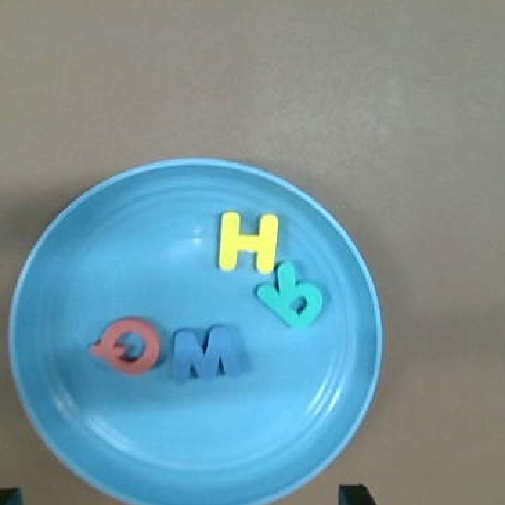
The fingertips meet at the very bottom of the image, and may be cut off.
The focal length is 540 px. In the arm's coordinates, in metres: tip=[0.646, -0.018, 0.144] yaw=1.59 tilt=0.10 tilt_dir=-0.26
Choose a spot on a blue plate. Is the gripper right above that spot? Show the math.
Blue plate: pixel (176, 442)
Where the gripper would land: (202, 352)
Gap right in the image ≈ -0.017 m
Gap up in the image ≈ -0.057 m
Image right, in the arm's axes = (cos(yaw), sin(yaw)) = (cos(1.59), sin(1.59)) = (-0.019, 1.000)
Image up, in the arm's axes = (-sin(yaw), cos(yaw)) = (-1.000, -0.019)
Move = gap right × image right + gap up × image up = -0.017 × (-0.019, 1.000) + (-0.057) × (-1.000, -0.019) = (0.057, -0.016) m
Target = tip + move = (0.646, -0.018) + (0.057, -0.016) = (0.703, -0.034) m
Distance to move = √(0.057² + (-0.016)²) = 0.059 m
Lined up (within 0.02 m)? 0.059 ≥ 0.02, so no
